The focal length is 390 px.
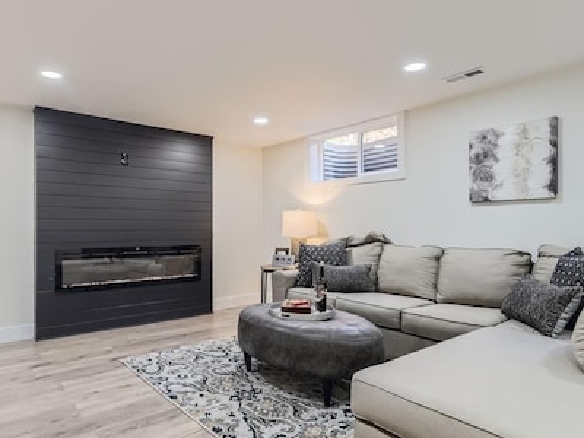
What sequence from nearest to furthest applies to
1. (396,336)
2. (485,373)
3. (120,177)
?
(485,373) < (396,336) < (120,177)

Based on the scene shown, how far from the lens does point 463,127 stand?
154 inches

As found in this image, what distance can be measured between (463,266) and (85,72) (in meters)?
3.44

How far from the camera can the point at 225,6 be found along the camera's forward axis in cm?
218

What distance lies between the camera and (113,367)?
297 cm

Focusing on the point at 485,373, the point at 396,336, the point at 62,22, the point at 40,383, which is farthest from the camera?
the point at 396,336

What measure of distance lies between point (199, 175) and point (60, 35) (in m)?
2.74

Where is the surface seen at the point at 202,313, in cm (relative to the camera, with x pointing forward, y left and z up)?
(494, 120, -123)

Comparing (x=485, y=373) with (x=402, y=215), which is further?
(x=402, y=215)

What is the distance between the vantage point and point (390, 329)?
127 inches

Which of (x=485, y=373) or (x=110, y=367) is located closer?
(x=485, y=373)

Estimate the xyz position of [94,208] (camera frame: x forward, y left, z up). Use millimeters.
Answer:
(4033, 2181, 119)

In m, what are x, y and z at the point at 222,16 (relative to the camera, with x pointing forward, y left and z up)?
(2.28, 0.42, 1.17)

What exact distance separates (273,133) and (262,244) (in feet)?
5.56

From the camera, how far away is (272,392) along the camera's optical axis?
262 cm

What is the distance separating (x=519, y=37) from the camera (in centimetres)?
277

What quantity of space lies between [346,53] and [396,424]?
234 cm

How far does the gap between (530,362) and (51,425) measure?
2.53 m

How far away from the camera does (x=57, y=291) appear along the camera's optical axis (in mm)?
3711

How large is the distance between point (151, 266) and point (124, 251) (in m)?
0.39

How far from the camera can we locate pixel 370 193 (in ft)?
15.1

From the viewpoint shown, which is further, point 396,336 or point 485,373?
point 396,336

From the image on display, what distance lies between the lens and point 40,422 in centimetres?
207
